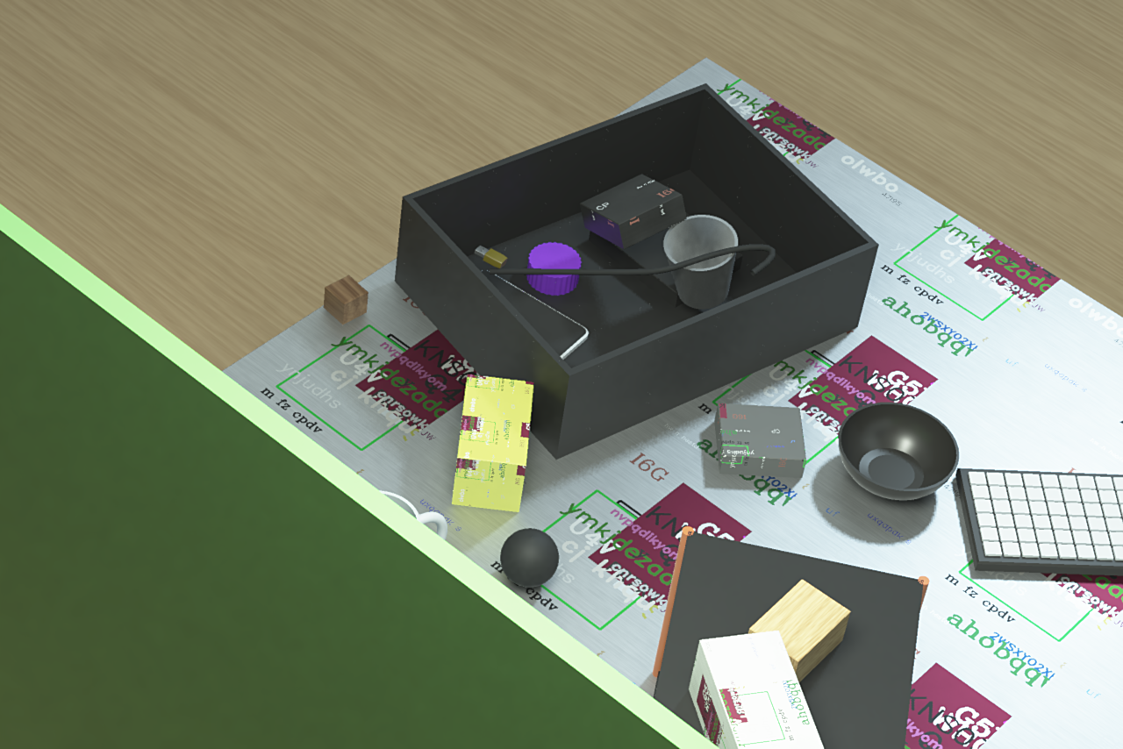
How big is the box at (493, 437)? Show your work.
Real span ≈ 13.2 cm
Edge pixels: (485, 508), (501, 379)
Span in pixels = √((501 − 485)² + (508 − 379)²) = 130 px
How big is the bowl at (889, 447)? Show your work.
Real span ≈ 12.1 cm
Edge pixels: (841, 423), (949, 477)
Span in pixels = √((949 − 841)² + (477 − 423)²) = 121 px
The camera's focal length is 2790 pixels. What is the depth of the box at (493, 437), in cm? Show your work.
Depth = focal length × real span ÷ span in pixels = 2790 × 13.2 ÷ 130 = 283.3 cm
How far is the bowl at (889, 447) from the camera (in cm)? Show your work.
Depth = focal length × real span ÷ span in pixels = 2790 × 12.1 ÷ 121 = 279.0 cm
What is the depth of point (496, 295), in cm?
279.5
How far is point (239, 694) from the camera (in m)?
2.353
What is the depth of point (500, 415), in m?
2.748
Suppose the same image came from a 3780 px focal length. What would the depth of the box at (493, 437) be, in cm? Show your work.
Depth = focal length × real span ÷ span in pixels = 3780 × 13.2 ÷ 130 = 383.8 cm
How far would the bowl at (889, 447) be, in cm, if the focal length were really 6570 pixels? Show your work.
Depth = focal length × real span ÷ span in pixels = 6570 × 12.1 ÷ 121 = 657.0 cm
